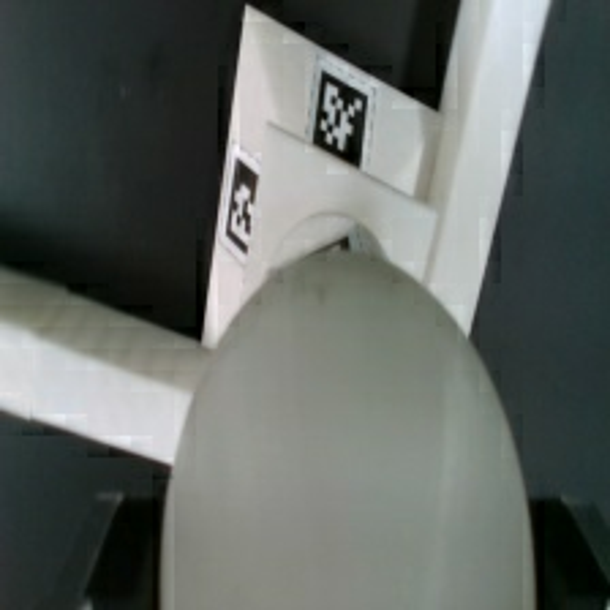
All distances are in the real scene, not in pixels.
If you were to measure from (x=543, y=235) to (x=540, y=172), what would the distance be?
0.69 inches

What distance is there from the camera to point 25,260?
0.636 ft

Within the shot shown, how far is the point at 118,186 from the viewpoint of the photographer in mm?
190

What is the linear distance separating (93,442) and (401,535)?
19.4 cm

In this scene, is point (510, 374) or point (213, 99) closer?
point (213, 99)

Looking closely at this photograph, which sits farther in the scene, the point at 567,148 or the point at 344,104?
the point at 567,148

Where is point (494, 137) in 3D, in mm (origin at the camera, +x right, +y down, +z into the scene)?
(70, -35, 163)

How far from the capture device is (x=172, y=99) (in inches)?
7.27

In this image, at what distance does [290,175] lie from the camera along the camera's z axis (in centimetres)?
13.1

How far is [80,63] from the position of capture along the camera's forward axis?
0.590 ft

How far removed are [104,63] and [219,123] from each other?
0.048 meters

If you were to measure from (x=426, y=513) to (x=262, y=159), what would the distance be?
0.279 ft

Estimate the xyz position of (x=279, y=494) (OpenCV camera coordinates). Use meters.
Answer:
(-0.004, 0.016, 0.062)

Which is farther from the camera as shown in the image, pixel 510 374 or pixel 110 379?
pixel 510 374

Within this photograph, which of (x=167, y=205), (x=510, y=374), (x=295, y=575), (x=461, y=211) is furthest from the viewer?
(x=510, y=374)

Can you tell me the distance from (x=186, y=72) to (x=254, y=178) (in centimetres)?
4.0

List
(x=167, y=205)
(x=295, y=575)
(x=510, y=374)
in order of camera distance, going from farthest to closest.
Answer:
1. (x=510, y=374)
2. (x=167, y=205)
3. (x=295, y=575)

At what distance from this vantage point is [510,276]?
208mm

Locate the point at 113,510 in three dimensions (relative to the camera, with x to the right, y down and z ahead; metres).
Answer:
(-0.035, 0.021, 0.077)

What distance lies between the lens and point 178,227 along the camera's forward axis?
19.5 centimetres

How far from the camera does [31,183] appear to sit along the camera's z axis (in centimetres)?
18.8

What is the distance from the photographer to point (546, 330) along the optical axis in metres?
0.215
